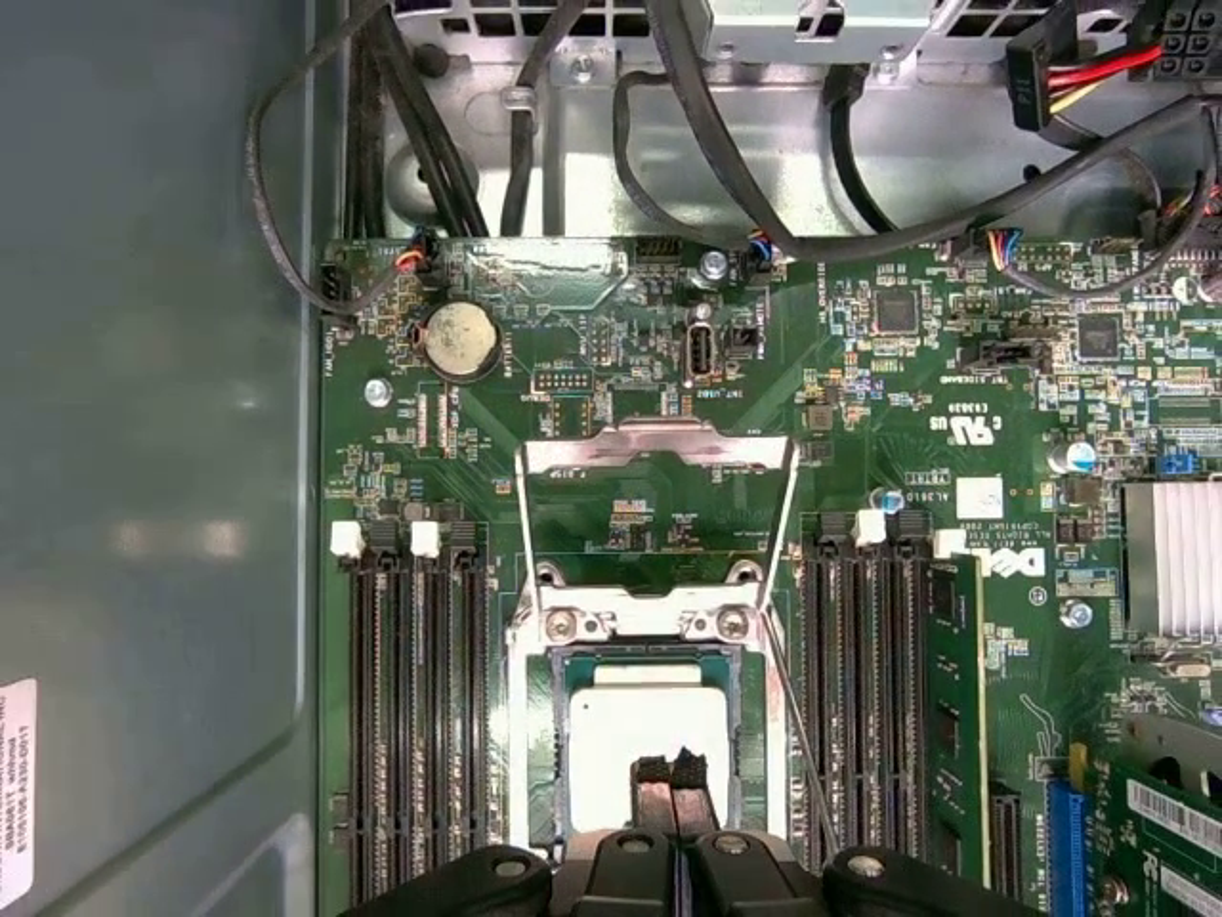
Is the coin battery less than 5.1 cm in width?
Answer:
Yes.
Which horizontal direction must the green board @ column 919, row 440 itself travel to be centred in the picture?
Answer:
Left.
Direction check: does moving the coin battery to the green board @ column 919, row 440 mean going left or right in the image?
Answer:
Right.
